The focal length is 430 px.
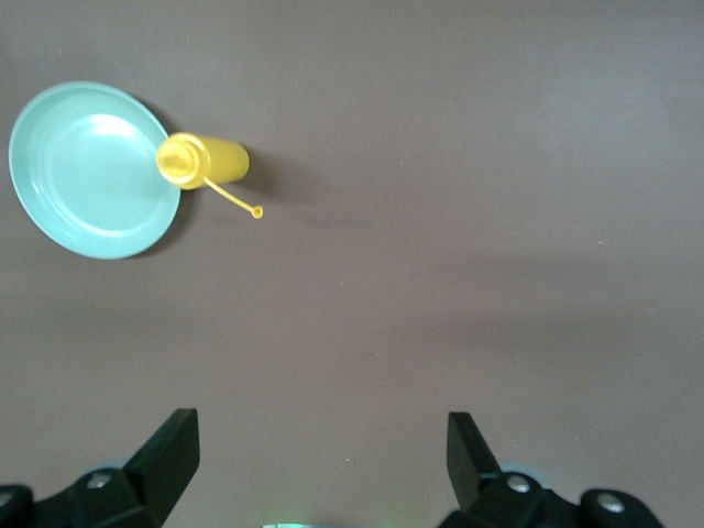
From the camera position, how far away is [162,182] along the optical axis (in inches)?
19.95

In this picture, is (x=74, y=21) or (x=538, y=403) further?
(x=538, y=403)

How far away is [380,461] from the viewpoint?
60.7cm

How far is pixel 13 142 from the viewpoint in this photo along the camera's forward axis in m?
0.483

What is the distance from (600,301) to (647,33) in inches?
12.32

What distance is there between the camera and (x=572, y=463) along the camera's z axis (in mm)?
602

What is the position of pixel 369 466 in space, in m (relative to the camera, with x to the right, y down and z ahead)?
(0.021, 0.289, 0.610)

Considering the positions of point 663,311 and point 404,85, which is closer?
point 404,85

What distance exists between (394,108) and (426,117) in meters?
0.038

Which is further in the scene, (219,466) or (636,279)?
(219,466)

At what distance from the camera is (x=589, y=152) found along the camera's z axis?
498mm

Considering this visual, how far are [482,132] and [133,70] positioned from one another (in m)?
0.410

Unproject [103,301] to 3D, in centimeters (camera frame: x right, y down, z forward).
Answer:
(-33.0, 4.7, 55.6)

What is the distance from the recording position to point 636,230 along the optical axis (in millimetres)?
520

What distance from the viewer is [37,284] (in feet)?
1.810

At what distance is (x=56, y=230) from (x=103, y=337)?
0.497 ft

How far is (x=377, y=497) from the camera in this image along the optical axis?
622 mm

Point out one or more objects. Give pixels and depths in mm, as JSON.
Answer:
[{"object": "mint-green plate", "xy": [94, 168], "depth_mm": 508}]
